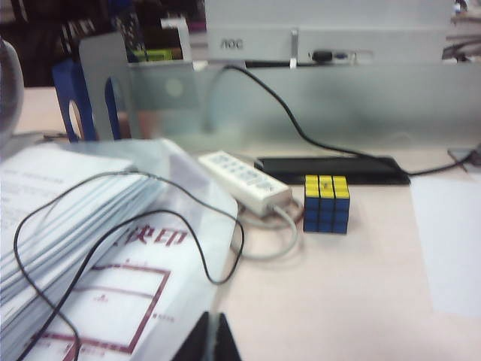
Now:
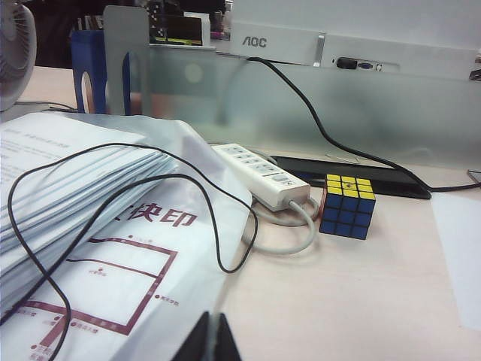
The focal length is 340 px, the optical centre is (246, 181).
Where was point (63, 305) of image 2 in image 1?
[73, 334]
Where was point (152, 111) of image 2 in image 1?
[140, 128]
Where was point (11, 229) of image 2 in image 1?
[20, 271]
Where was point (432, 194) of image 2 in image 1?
[412, 179]
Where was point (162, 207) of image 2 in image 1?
[155, 228]
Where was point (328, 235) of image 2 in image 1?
[312, 234]
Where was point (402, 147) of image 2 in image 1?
[383, 134]
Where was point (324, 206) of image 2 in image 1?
[304, 208]
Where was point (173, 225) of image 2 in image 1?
[165, 244]
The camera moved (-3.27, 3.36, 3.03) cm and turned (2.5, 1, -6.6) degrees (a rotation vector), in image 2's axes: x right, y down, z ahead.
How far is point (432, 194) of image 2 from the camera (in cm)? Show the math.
In image 1: (412, 179)
Lens distortion: small
Corrected for the turn = (412, 179) rotated by (-2.5, -1, 6.6) degrees = (403, 212)
Parallax in x = 403 − 432 = -29 px
Pixels from centre = 403 − 246 = 157 px
Depth = (focal length × move right − pixels from centre × move ahead) ÷ parallax = (340 × (-3.27) − 157 × 3.03) ÷ (-29) = (-1111.8 − 475.71) ÷ (-29) = -1587.51 ÷ (-29) = 54.7 cm
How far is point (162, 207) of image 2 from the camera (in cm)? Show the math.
In image 1: (155, 228)
Lens distortion: small
Corrected for the turn = (155, 228) rotated by (-2.5, -1, 6.6) degrees = (142, 232)
Parallax in y = 232 − 207 = 25 px
Pixels from centre = 232 − 181 = 51 px
Depth = (focal length × move down − pixels from centre × move ahead) ÷ parallax = (340 × 3.36 − 51 × 3.03) ÷ 25 = (1142.4 − 154.53) ÷ 25 = 987.87 ÷ 25 = 39.5 cm
